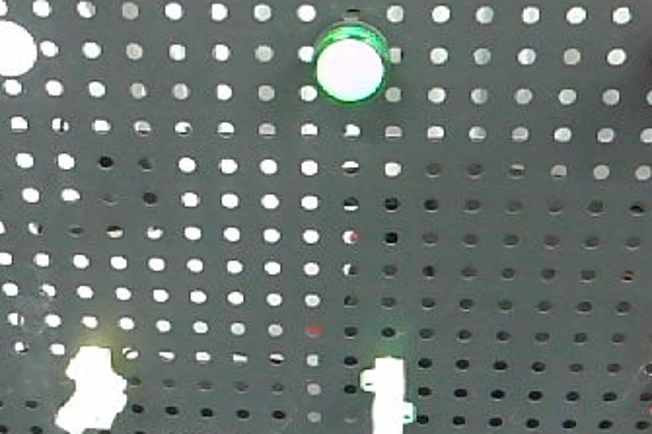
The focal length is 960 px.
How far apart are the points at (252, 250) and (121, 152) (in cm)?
6.5
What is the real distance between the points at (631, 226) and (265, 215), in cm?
14.3
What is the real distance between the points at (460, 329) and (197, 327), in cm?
11.0
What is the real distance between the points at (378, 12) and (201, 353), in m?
0.171
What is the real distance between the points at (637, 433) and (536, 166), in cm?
14.6
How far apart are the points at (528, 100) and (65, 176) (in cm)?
18.0
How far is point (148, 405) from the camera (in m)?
0.427
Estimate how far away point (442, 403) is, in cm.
41.7
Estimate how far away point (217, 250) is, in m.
0.387
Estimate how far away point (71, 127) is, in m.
0.364
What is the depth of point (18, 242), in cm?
39.1
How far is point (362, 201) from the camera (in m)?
0.373
